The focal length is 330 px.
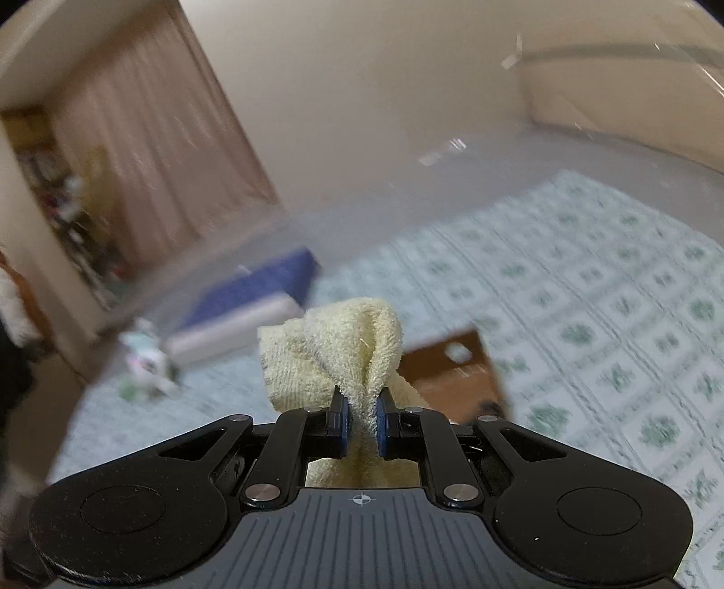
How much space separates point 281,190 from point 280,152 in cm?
16.7

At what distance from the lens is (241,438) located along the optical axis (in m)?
0.076

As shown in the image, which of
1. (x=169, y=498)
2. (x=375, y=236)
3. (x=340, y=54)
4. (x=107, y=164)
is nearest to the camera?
(x=169, y=498)

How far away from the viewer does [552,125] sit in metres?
1.138

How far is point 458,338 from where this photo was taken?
376 millimetres

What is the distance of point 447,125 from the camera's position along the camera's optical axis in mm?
1260

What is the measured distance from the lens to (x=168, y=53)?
1.430 metres

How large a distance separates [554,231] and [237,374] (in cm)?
67.6

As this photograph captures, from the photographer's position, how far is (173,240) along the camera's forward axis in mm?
2095

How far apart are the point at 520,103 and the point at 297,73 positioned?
99.8 centimetres

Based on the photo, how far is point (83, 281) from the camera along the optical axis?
1.634 meters

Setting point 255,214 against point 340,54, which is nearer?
point 340,54

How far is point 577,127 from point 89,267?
254.3 centimetres

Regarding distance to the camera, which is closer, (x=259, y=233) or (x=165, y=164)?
(x=259, y=233)

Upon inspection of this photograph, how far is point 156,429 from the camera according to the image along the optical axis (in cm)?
60.2

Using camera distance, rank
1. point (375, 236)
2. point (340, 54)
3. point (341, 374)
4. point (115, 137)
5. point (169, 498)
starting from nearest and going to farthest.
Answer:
point (169, 498) < point (341, 374) < point (375, 236) < point (340, 54) < point (115, 137)

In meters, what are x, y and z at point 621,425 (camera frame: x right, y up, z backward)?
(0.260, -0.112, -0.251)

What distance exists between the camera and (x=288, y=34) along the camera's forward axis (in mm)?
990

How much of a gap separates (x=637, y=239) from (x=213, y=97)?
7.340ft

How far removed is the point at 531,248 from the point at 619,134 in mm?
796

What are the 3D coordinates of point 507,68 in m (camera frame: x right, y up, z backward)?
(0.659, 1.101, -1.122)

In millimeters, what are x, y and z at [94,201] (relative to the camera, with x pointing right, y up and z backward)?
(-1490, 623, -1384)
